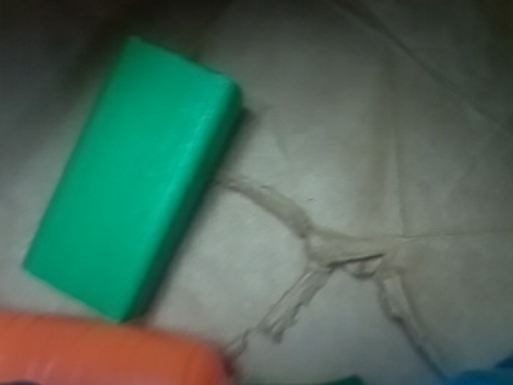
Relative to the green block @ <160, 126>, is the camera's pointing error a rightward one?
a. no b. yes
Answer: b. yes
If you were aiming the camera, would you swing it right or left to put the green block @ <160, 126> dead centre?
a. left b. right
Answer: a. left
